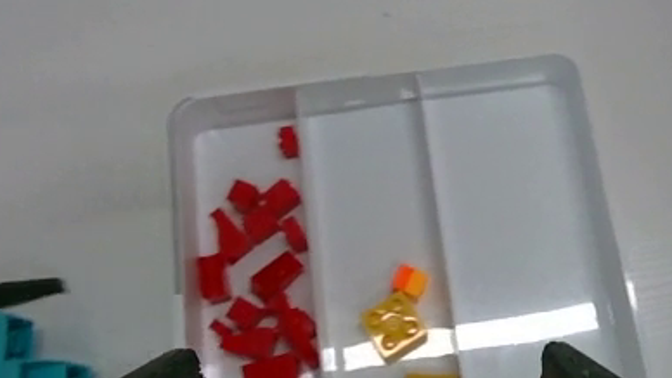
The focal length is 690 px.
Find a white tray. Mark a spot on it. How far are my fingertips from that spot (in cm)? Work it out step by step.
Where the fingertips would meet: pixel (369, 360), depth ≈ 14.9 cm
White tray: pixel (456, 172), depth ≈ 45.7 cm
Forward = object depth - fingertip depth = 45.7 - 14.9 = 30.8 cm
Right of the fingertips ≈ 4.7 cm
Down from the fingertips ≈ -8.5 cm
Straight-line distance = sqrt(forward^2 + right^2 + down^2) = sqrt(30.8^2 + 4.7^2 + (-8.5)^2) = 32.3 cm
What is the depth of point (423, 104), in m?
0.47
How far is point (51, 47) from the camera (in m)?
0.50
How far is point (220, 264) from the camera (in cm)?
43.5
